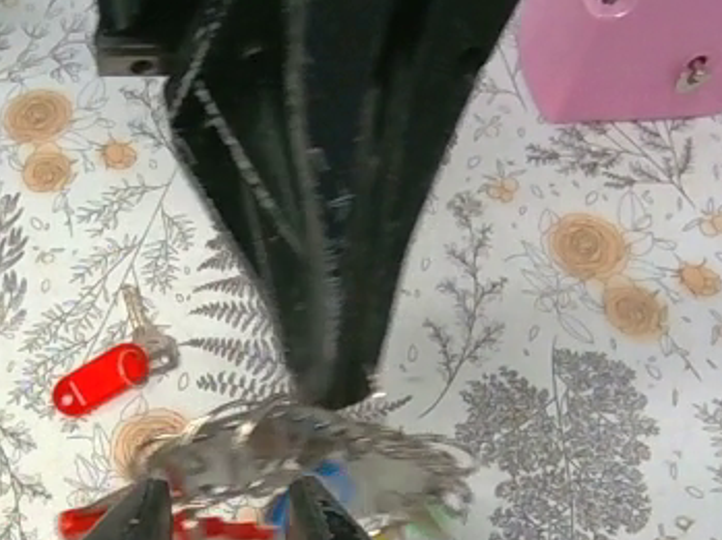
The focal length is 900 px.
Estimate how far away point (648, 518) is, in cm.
38.5
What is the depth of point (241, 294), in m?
0.444
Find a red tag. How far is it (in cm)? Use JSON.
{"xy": [116, 371], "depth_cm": 42.1}
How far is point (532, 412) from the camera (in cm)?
40.9
